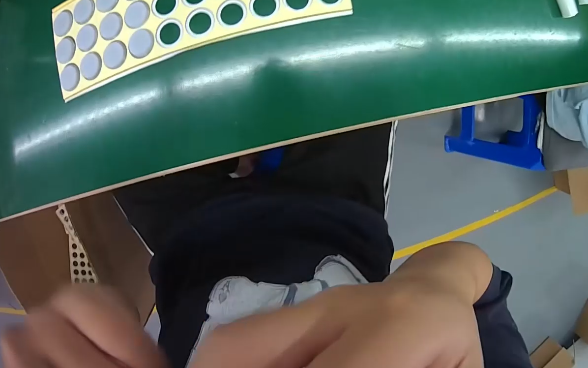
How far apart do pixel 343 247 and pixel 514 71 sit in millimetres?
328

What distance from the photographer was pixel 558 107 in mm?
490

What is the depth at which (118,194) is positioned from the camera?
0.52 m

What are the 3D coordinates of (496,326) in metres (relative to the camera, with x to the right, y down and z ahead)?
(0.192, 0.152, 0.228)

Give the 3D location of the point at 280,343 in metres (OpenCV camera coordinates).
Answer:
(-0.006, 0.046, 0.079)

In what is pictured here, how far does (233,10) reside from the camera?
24.2 cm

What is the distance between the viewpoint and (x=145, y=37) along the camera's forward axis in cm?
23.7

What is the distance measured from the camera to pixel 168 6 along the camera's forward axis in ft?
0.76

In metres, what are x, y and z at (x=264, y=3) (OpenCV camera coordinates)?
(-0.034, -0.163, 0.242)

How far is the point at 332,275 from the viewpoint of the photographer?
306mm

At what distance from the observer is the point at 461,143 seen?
0.99 m

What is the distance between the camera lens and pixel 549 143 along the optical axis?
594mm

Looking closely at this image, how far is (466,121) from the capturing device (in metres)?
0.93
